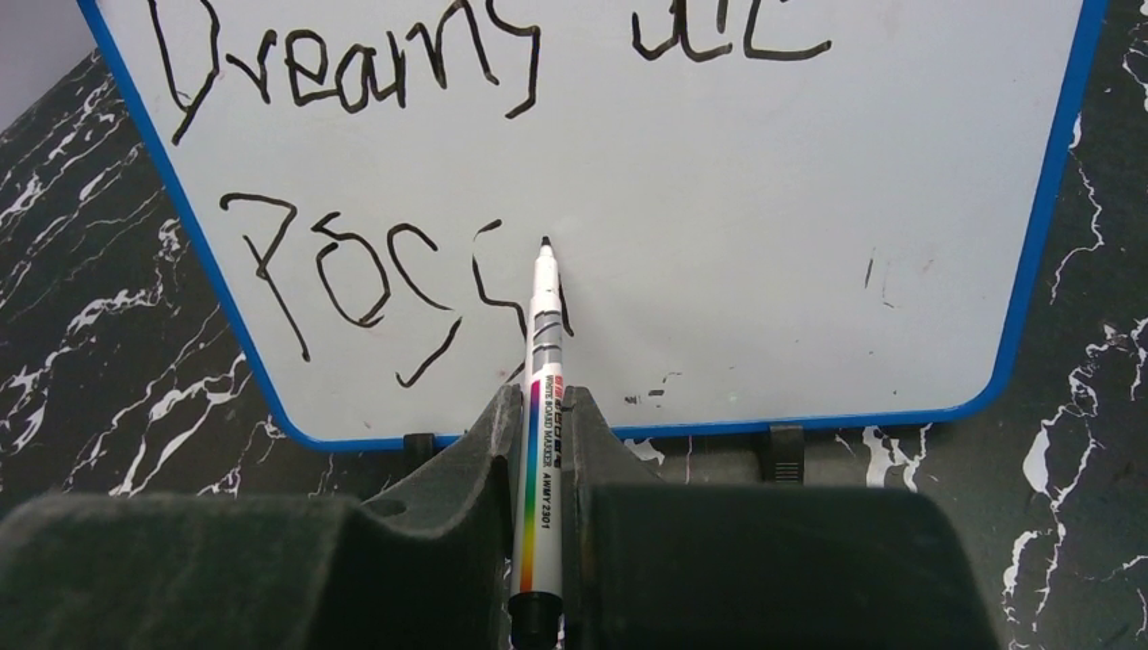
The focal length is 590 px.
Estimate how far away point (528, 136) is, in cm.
19.1
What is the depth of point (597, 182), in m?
0.20
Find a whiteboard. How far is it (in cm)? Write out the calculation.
Location: (779, 163)
Edges: (186, 224), (1047, 224)
Apparent span = 1047 - 186 = 861 px
Physical span ≈ 29.9 cm
Depth = focal length · physical span / apparent span = 590 · 29.9 / 861 = 20.5 cm
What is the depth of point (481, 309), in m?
0.22
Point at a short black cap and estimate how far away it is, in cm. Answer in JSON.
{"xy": [536, 605], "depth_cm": 9.5}
